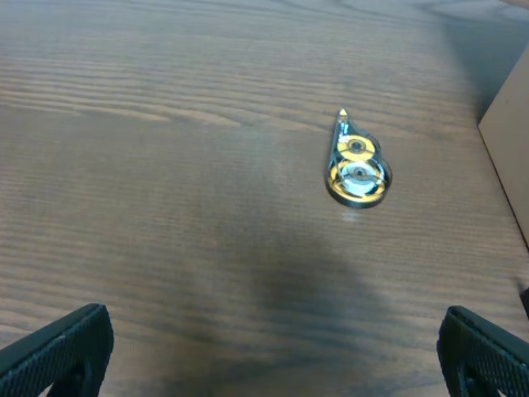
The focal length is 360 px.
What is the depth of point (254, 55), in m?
0.368
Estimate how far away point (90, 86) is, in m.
0.329
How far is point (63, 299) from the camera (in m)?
0.209
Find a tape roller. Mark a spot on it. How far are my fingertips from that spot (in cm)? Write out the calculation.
Where the fingertips would meet: at (269, 326), depth ≈ 9.5 cm
Tape roller: at (359, 174), depth ≈ 25.8 cm
Forward = object depth - fingertip depth = 25.8 - 9.5 = 16.3 cm
Right of the fingertips ≈ 6.3 cm
Down from the fingertips ≈ -5.1 cm
Total distance = √(forward² + right² + down²) = √(16.3² + 6.3² + (-5.1)²) = 18.2 cm
